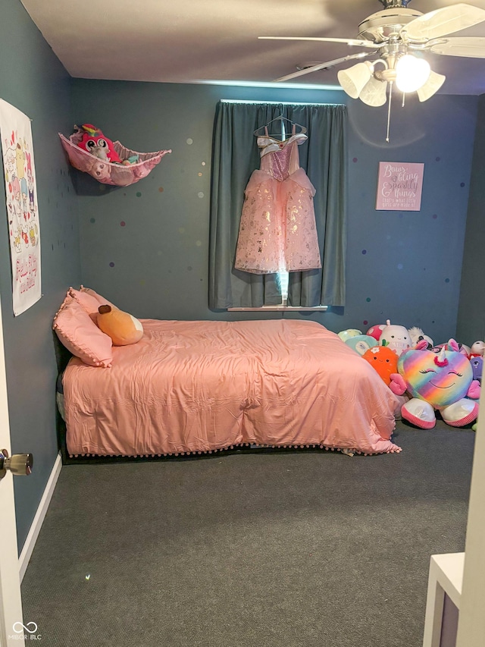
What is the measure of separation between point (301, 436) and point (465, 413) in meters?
1.21

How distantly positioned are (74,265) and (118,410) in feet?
4.32

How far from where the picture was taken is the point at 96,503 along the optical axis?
8.98 feet

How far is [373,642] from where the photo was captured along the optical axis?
188 cm

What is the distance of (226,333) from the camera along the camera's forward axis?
389cm

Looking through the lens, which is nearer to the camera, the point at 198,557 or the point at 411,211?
the point at 198,557

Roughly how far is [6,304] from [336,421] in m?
1.93

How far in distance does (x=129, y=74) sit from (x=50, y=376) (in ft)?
7.24

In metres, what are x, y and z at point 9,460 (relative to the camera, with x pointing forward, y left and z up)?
(1.06, 0.45, -0.27)

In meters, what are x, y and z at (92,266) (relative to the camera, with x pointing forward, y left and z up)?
(4.21, 1.16, 0.44)

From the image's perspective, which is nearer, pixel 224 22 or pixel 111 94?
pixel 224 22

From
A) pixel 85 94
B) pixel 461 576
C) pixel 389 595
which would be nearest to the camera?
pixel 461 576

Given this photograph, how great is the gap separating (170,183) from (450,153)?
2279 mm

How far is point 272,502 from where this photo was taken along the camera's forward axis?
2.74 m

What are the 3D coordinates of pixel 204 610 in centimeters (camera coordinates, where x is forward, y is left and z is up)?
(202, 14, -107)

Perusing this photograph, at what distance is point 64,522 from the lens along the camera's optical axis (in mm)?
2564

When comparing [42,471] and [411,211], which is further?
[411,211]

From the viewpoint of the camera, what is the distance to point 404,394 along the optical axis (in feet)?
12.8

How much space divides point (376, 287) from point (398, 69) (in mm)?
2470

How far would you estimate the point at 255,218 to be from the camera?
13.6 ft

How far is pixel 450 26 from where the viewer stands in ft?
6.49

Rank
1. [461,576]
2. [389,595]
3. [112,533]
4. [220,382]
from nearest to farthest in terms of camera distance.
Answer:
1. [461,576]
2. [389,595]
3. [112,533]
4. [220,382]

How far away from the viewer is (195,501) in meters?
2.75
